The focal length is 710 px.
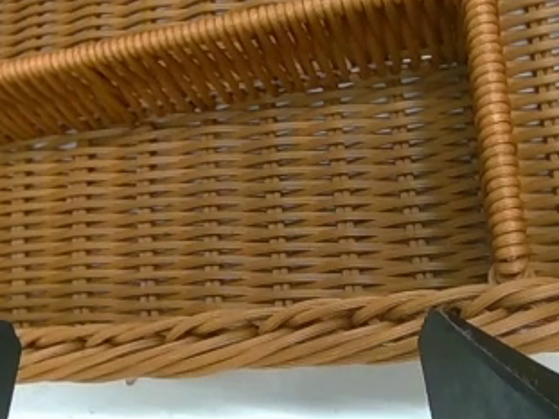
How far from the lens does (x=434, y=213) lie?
0.24 metres

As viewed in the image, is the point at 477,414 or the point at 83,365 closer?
the point at 477,414

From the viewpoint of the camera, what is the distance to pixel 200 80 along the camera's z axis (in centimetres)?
24.9

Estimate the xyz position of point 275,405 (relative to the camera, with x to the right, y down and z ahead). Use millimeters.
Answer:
(-1, 68, 242)

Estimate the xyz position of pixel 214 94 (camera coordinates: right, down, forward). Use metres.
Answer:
(-0.024, -0.042, 0.263)

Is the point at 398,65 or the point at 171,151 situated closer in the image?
the point at 398,65

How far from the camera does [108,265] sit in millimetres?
269

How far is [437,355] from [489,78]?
8.3 cm

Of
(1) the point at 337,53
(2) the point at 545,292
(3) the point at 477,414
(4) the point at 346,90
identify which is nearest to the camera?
(3) the point at 477,414

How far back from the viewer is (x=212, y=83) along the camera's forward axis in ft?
0.83

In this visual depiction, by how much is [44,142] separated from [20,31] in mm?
60

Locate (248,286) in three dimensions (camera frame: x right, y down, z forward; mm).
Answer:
(-11, 27, 250)

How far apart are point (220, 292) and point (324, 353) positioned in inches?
3.01

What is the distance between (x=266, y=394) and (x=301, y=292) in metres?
0.04

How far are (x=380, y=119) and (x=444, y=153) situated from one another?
0.085ft

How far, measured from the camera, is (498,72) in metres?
0.19

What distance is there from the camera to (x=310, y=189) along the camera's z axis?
0.832 ft

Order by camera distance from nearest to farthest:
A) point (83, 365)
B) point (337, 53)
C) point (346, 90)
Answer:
point (83, 365)
point (337, 53)
point (346, 90)

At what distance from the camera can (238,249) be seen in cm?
25.6

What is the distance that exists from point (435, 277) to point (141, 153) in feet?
0.40

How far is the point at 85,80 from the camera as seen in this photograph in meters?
0.24

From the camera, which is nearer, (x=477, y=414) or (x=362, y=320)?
(x=477, y=414)

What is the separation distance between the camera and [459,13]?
0.21 metres
